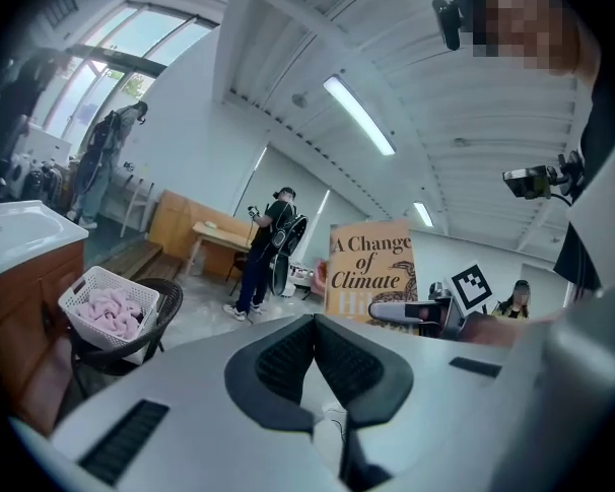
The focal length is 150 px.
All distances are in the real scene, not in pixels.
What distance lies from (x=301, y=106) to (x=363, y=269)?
2.261 metres

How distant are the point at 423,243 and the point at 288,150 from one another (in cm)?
499.0

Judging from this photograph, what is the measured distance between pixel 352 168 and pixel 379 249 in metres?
3.741

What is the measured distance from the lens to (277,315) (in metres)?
2.257

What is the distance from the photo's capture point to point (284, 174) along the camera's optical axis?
10.646 feet

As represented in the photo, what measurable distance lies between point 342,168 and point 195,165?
3.238 metres

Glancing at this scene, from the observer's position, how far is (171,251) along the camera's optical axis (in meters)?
2.159

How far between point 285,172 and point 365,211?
292.7cm

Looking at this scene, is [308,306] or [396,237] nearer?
[396,237]

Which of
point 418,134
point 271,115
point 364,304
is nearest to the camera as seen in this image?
point 364,304

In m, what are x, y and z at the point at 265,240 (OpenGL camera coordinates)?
(-0.458, 0.054, -1.647)

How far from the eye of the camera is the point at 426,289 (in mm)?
4013

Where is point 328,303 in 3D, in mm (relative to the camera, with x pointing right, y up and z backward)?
(40, -112, -288)

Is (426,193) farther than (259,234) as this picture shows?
Yes

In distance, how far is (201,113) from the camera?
76.29 inches

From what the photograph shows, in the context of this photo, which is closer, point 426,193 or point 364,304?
point 364,304

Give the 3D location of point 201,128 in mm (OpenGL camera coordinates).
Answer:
(-1929, 2093, -2036)

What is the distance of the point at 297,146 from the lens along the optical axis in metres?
3.017

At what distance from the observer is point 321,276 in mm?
3518

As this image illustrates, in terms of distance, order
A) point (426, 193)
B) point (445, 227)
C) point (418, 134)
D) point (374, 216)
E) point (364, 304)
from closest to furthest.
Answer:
point (364, 304) → point (418, 134) → point (426, 193) → point (445, 227) → point (374, 216)

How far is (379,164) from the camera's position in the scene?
9.075ft

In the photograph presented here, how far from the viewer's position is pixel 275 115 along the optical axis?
240.4 centimetres

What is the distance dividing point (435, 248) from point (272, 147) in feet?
18.169
